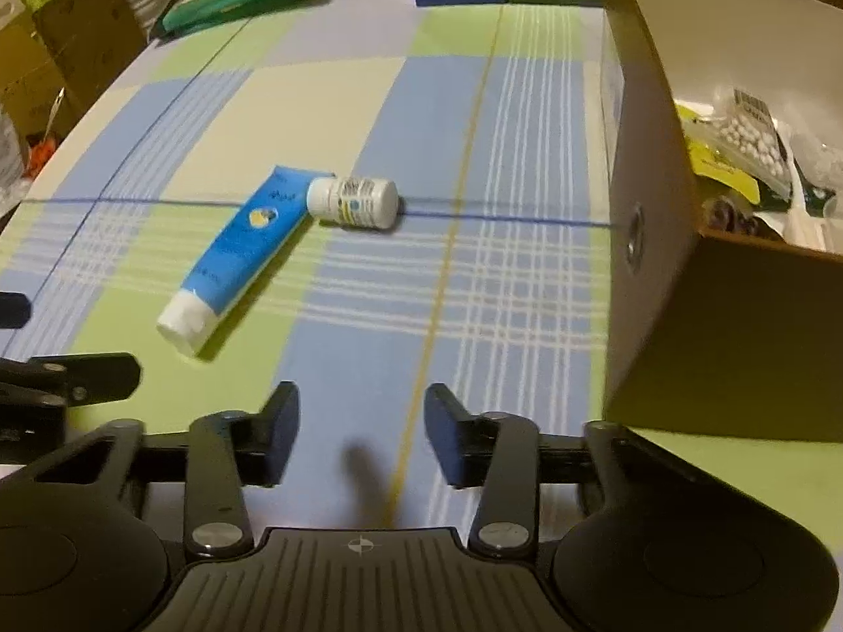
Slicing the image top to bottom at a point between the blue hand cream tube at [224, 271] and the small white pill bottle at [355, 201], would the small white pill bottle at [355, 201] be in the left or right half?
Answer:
Right
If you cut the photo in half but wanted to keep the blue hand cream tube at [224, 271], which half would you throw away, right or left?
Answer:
Right
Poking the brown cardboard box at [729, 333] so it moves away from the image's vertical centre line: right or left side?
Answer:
Left
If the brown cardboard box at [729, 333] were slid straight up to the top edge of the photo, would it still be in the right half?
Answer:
Yes
